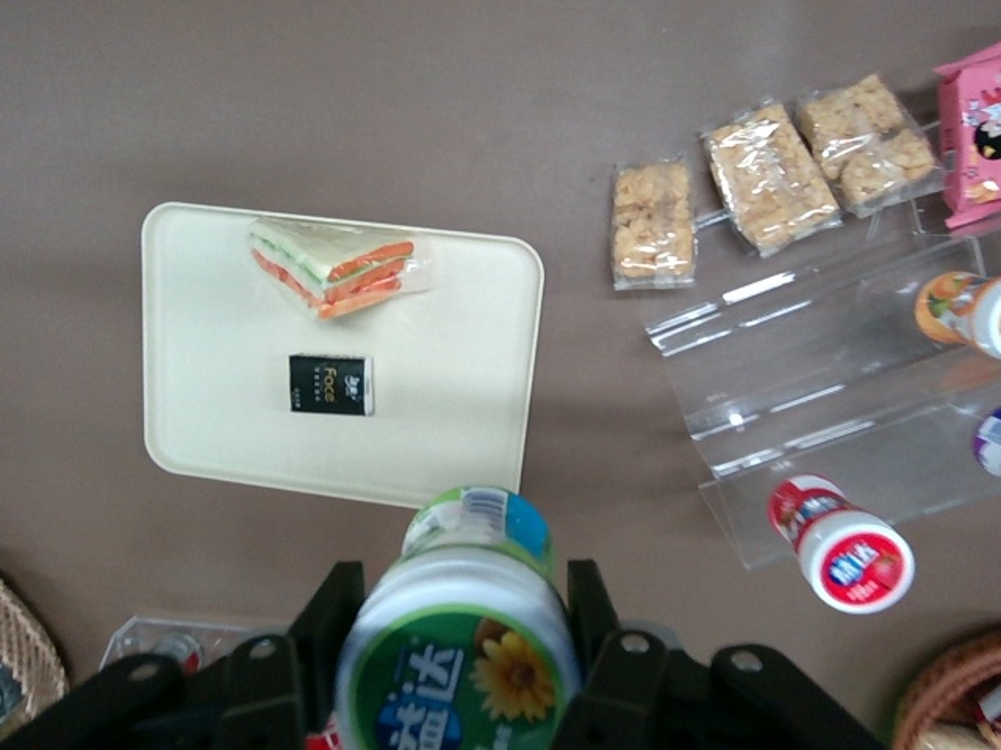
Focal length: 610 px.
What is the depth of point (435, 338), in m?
0.567
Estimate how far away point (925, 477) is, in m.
0.545
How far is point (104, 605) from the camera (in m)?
0.658
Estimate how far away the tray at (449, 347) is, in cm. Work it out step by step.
Actual size ≈ 38.5 cm
Opposite edges: (145, 339), (531, 380)
Apparent size = √((531 - 145)² + (380 - 339)²) = 388 px
Depth = focal length × actual size / apparent size = 610 × 38.5 / 388 = 60.5 cm
